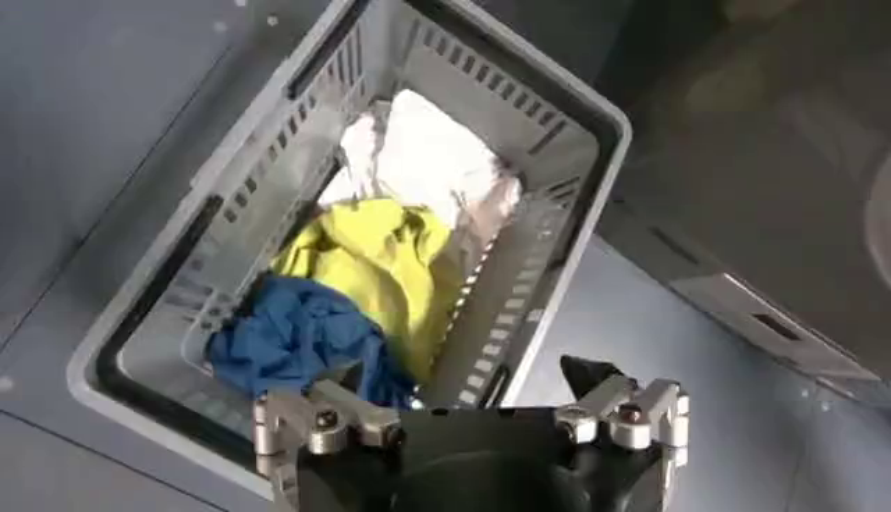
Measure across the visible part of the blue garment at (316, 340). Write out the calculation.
Real span: about 17.6 cm
Edges: (216, 333), (385, 345)
Apparent span = sqrt((385 - 216)^2 + (345 - 333)^2) = 169 px
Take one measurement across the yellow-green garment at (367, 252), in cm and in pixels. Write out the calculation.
Real span: about 18.2 cm
Edges: (319, 215), (449, 316)
Apparent span = sqrt((449 - 319)^2 + (316 - 215)^2) = 165 px
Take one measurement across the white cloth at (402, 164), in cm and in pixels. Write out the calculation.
Real span: about 22.5 cm
Edges: (342, 136), (509, 214)
Apparent span = sqrt((509 - 342)^2 + (214 - 136)^2) = 184 px
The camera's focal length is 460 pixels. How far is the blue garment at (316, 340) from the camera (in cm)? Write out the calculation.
Distance from the camera = focal length * real span / apparent span = 460 * 17.6 / 169 = 47.9 cm
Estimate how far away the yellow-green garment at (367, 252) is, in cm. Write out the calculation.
Distance from the camera = focal length * real span / apparent span = 460 * 18.2 / 165 = 50.7 cm
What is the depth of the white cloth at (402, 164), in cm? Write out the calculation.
Distance from the camera = focal length * real span / apparent span = 460 * 22.5 / 184 = 56.2 cm
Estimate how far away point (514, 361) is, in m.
0.385
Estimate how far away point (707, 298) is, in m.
0.659
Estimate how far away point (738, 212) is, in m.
0.485
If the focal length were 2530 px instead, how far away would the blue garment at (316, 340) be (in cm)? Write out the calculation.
Distance from the camera = focal length * real span / apparent span = 2530 * 17.6 / 169 = 263.5 cm
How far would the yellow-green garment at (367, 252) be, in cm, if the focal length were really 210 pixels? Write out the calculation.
Distance from the camera = focal length * real span / apparent span = 210 * 18.2 / 165 = 23.2 cm
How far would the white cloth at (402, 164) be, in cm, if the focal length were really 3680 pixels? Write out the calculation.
Distance from the camera = focal length * real span / apparent span = 3680 * 22.5 / 184 = 450.0 cm
